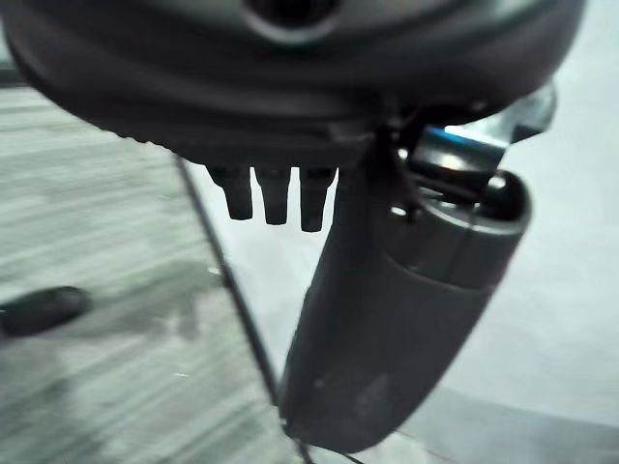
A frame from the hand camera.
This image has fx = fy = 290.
**From the camera's point of view, is point (142, 284) more than 20 in away? Yes or no?**
yes

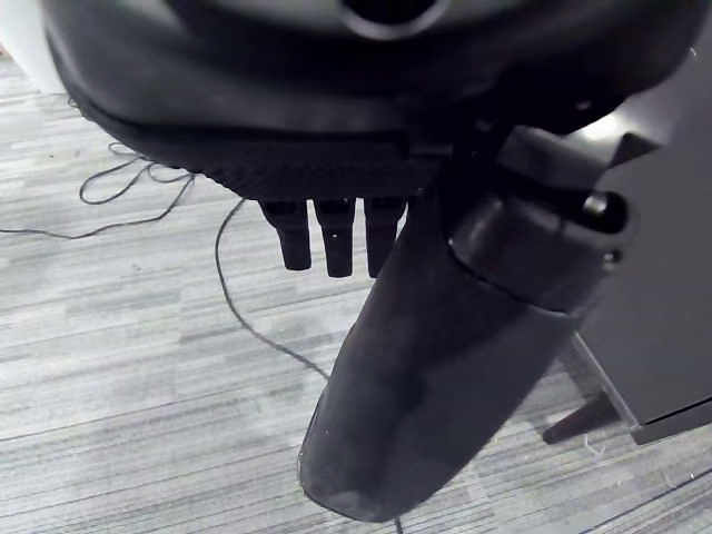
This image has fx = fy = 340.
**From the camera's point of view, is point (496, 363) more than 1.3 in away? Yes or no?**
yes

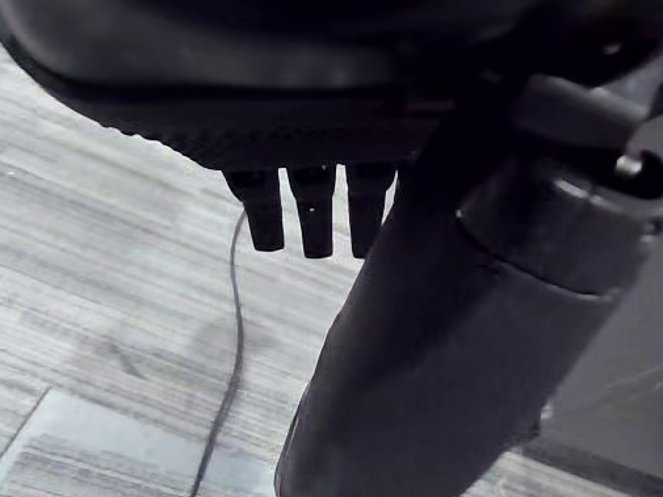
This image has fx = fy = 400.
**From the camera's point of view, is point (45, 277) more than 50 in away? Yes or no?**
no

